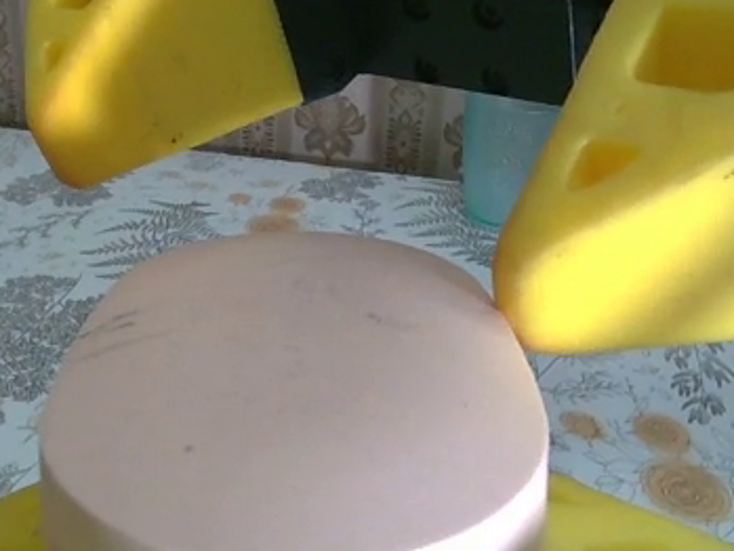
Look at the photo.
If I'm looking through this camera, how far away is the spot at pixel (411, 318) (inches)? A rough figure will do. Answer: 3in
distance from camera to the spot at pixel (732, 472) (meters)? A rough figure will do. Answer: 0.41m
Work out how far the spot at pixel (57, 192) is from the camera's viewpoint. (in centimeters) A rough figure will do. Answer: 64cm
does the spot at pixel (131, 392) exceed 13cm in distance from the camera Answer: No
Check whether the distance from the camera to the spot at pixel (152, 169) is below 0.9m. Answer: Yes
